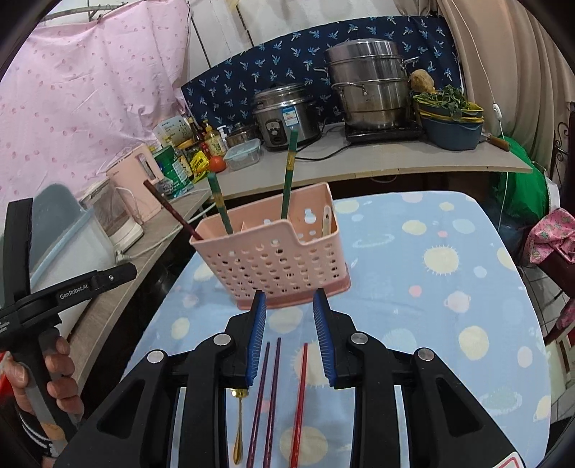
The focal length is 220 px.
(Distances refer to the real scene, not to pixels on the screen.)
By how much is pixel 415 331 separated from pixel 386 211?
26.6 cm

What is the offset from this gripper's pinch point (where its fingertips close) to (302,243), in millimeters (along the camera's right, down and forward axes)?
(14, -34, 129)

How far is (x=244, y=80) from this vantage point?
0.899 metres

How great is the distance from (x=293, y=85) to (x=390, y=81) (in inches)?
14.59

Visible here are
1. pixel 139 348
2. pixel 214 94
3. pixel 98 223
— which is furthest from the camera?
pixel 214 94

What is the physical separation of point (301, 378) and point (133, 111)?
1.181 m

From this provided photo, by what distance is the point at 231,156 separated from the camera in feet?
2.586

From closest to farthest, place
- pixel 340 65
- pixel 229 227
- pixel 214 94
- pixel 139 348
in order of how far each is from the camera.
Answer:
pixel 229 227
pixel 139 348
pixel 340 65
pixel 214 94

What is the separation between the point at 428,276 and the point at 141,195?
82.0cm

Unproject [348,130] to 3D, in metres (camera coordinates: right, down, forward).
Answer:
(0.212, -0.398, 0.707)

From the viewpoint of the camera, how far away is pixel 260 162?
2.684 ft

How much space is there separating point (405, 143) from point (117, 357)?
1.228 m

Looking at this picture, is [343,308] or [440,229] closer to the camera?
[343,308]

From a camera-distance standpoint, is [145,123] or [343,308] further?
[145,123]

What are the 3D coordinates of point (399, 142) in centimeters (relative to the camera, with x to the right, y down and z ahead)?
(37.1, -33.5, 63.2)

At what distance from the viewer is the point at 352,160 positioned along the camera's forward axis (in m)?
0.603

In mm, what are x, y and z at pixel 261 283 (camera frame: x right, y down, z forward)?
(-38, 58, 303)

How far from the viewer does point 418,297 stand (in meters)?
0.260

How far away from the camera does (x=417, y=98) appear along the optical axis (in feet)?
1.734

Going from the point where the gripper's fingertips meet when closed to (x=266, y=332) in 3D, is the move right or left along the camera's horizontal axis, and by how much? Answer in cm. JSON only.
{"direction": "left", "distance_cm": 3.3}

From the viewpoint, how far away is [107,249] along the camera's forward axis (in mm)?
420

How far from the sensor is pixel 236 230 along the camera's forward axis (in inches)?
12.70

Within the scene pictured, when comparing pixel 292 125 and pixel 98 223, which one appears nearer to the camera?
pixel 98 223

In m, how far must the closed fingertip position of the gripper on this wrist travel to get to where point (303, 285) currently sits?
0.178

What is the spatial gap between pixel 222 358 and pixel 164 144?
3.989ft

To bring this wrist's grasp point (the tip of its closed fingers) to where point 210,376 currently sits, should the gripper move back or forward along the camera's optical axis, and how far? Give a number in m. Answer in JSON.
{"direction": "back", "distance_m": 0.071}

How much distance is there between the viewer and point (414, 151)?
554 mm
